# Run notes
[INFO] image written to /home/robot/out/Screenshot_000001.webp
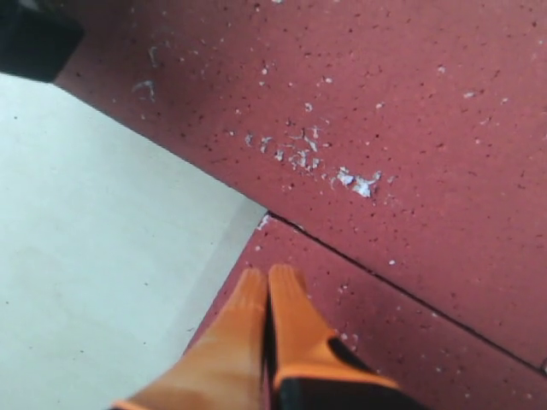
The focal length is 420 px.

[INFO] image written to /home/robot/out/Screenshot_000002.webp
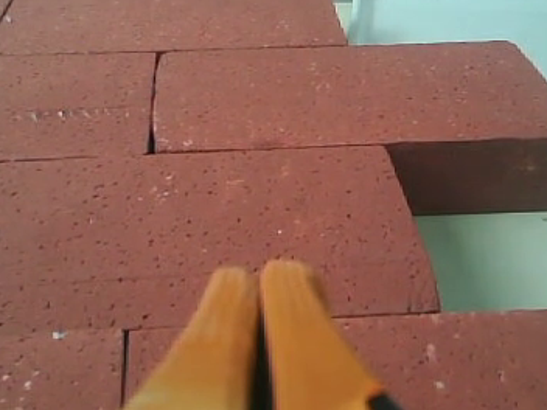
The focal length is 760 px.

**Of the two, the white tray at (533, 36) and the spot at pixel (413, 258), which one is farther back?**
white tray at (533, 36)

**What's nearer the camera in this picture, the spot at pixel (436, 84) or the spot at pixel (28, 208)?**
spot at pixel (28, 208)

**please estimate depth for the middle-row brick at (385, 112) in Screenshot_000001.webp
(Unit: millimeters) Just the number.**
162

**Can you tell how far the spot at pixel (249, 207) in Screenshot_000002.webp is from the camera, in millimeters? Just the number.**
360

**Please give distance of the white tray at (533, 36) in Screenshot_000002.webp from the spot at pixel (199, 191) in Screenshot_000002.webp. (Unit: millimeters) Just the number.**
380

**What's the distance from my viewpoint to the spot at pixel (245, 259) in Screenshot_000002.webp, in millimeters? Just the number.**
332

